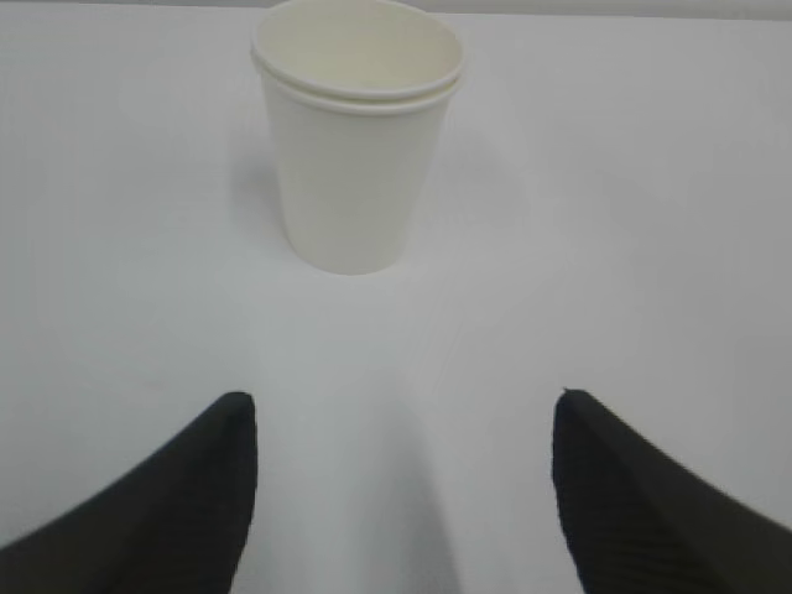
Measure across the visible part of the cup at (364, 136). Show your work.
Physical size: about 6.1 cm
Edge pixels: (265, 103), (430, 159)
Apparent size = sqrt((430 - 265)^2 + (159 - 103)^2) = 174 px
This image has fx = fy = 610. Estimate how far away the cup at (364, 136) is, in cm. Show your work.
Distance from the camera = focal length * physical size / apparent size = 610 * 6.1 / 174 = 21.4 cm
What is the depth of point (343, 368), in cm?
21.5
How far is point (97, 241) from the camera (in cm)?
24.5
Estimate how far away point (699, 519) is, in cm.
7.5
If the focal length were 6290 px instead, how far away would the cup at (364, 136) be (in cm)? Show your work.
Distance from the camera = focal length * physical size / apparent size = 6290 * 6.1 / 174 = 220.5 cm
